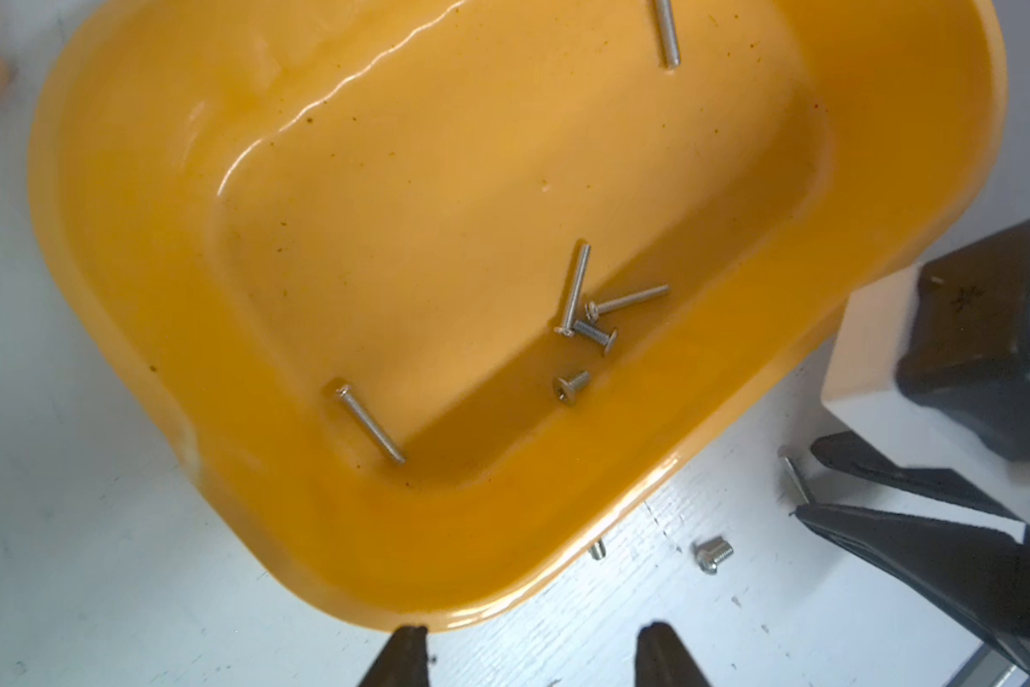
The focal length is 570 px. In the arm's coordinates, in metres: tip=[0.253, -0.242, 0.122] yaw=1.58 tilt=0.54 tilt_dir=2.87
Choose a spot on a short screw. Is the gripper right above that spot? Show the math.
Short screw: at (567, 388)
Where the gripper would land: (500, 533)
Gap right in the image: about 0.027 m
Gap up in the image: about 0.035 m
Image right, in the arm's axes = (cos(yaw), sin(yaw)) = (cos(1.58), sin(1.58)) = (-0.009, 1.000)
Image up, in the arm's axes = (-sin(yaw), cos(yaw)) = (-1.000, -0.009)
Move = gap right * image right + gap up * image up = 0.027 * (-0.009, 1.000) + 0.035 * (-1.000, -0.009) = (-0.035, 0.027) m
New position = tip + move = (0.253, -0.242) + (-0.035, 0.027) = (0.218, -0.215) m
Distance to move = sqrt((-0.035)^2 + 0.027^2) = 0.044 m
Lined up (within 0.02 m)? 0.044 >= 0.02, so no
